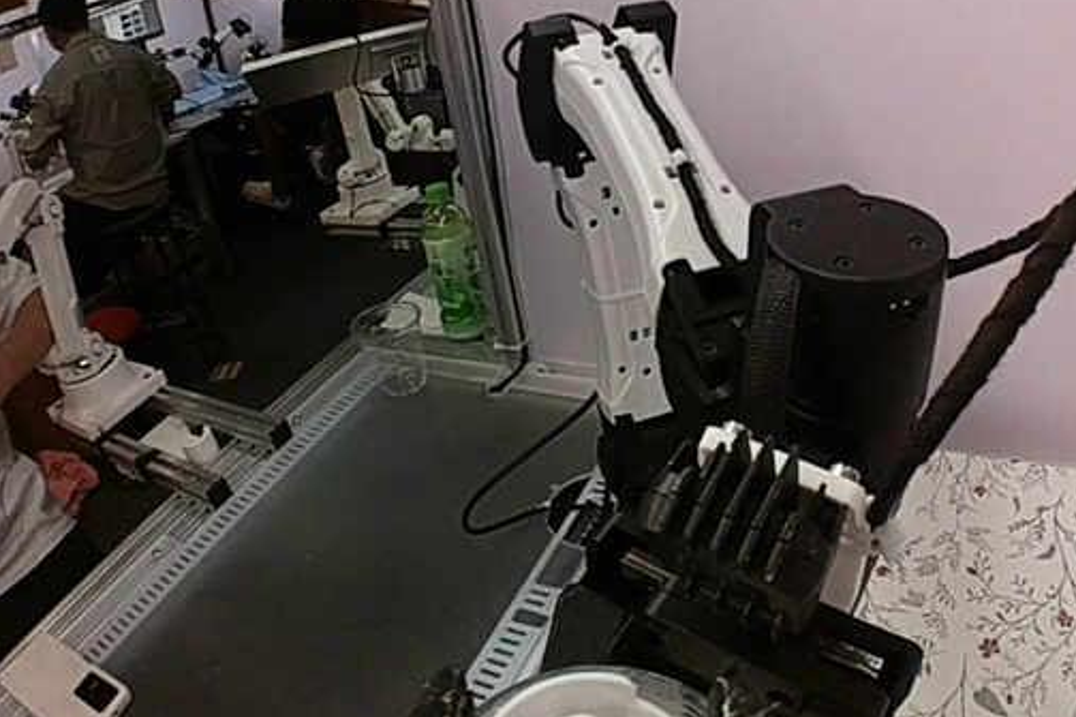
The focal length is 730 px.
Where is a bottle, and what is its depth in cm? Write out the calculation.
Location: (448, 240)
Endpoints: (436, 183), (470, 340)
Span in the image = sqrt((470 - 436)^2 + (340 - 183)^2) = 161 px
True span: about 20.8 cm
Depth = focal length * true span / span in the image = 730 * 20.8 / 161 = 94.3 cm
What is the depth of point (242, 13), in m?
3.50
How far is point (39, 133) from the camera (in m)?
2.12
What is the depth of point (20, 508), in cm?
79.6
